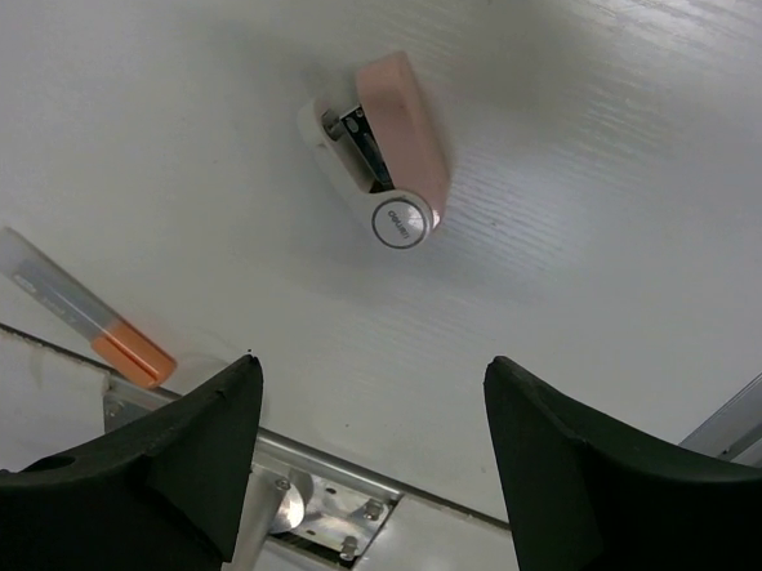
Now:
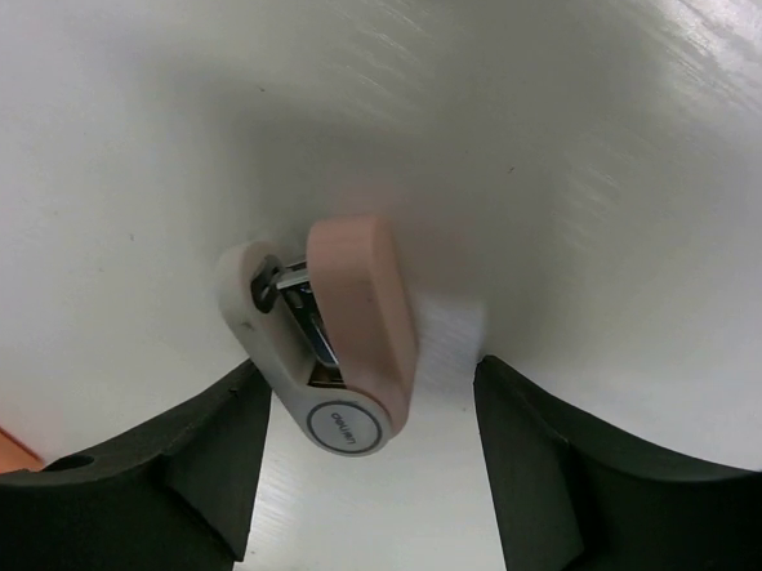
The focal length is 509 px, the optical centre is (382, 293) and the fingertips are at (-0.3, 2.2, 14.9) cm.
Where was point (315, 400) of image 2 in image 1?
[375, 202]
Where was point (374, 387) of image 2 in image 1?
[416, 184]
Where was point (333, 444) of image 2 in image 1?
[393, 242]
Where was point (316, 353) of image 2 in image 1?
[373, 172]
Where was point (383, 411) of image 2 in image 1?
[425, 203]
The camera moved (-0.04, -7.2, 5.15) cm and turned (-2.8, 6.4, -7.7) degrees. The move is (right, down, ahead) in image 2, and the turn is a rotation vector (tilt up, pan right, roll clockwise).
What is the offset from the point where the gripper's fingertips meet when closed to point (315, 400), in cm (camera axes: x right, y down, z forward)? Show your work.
In image 1: (375, 202)
Lens distortion: small
Without the rotation = (375, 202) rotated by (2.8, -6.4, 7.7) degrees = (332, 171)
Parallax in y = 171 − 400 = -229 px
Pixels from centre = 171 − 293 = -122 px
Depth = (focal length × move down − pixels from centre × move ahead) ÷ parallax = (509 × (-7.2) − (-122) × 5.15) ÷ (-229) = (-3664.8 − (-628.3)) ÷ (-229) = -3036.5 ÷ (-229) = 13.3 cm
Right of the camera = (x − centre x) × depth ÷ focal length = (315 − 382) × 13.3 ÷ 509 = -1.8 cm
Down from the camera = (y − centre y) × depth ÷ focal length = (400 − 293) × 13.3 ÷ 509 = 2.8 cm
Offset = (right, down, depth) − fingertips = (-1.8, 2.8, 13.3) − (-0.3, 2.2, 14.9) = (-1.5, 0.6, -1.6) cm
Between the fingers? yes
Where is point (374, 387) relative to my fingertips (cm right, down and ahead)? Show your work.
In image 1: (416, 184)
Lens distortion: small
Without the rotation = (416, 184) rotated by (2.8, -6.4, 7.7) degrees = (375, 160)
Parallax in y = 160 − 387 = -227 px
Pixels from centre = 160 − 293 = -133 px
Depth = (focal length × move down − pixels from centre × move ahead) ÷ parallax = (509 × (-7.2) − (-133) × 5.15) ÷ (-227) = (-3664.8 − (-684.95)) ÷ (-227) = -2979.85 ÷ (-227) = 13.1 cm
Right of the camera = (x − centre x) × depth ÷ focal length = (374 − 382) × 13.1 ÷ 509 = -0.2 cm
Down from the camera = (y − centre y) × depth ÷ focal length = (387 − 293) × 13.1 ÷ 509 = 2.4 cm
Offset = (right, down, depth) − fingertips = (-0.2, 2.4, 13.1) − (-0.3, 2.2, 14.9) = (0.1, 0.2, -1.8) cm
Between the fingers? maybe
